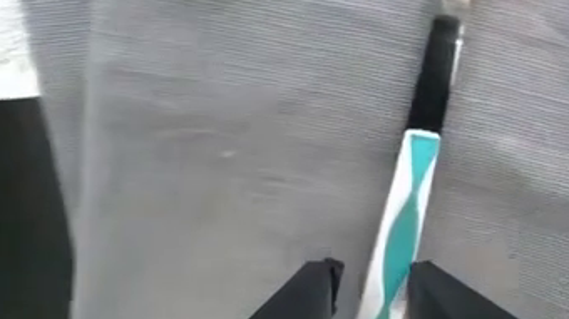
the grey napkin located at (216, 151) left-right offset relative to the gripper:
1.4 inches to the left
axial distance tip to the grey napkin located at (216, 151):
0.8 inches
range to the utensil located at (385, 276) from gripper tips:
0.4 inches
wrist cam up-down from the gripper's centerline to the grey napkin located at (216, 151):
0.9 inches up
